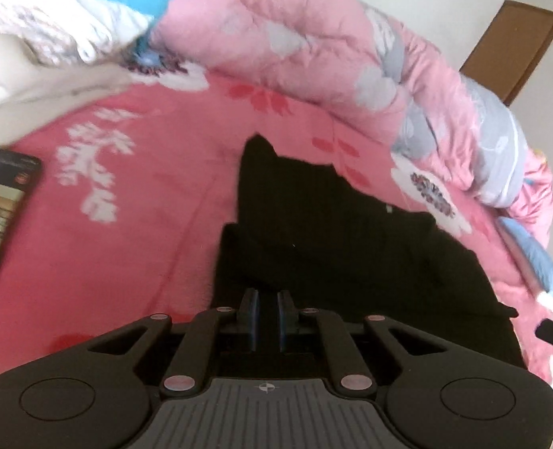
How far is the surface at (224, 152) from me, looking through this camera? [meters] Somewhere near 0.317 m.
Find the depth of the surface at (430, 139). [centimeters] Estimated at 61.0 cm.
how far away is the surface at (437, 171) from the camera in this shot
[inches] 26.3 in, roughly.
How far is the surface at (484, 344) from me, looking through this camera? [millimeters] The camera is 290 mm from the surface at (484, 344).
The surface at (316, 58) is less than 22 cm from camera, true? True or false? False
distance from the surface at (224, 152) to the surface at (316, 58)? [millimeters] Best guess: 298 mm.
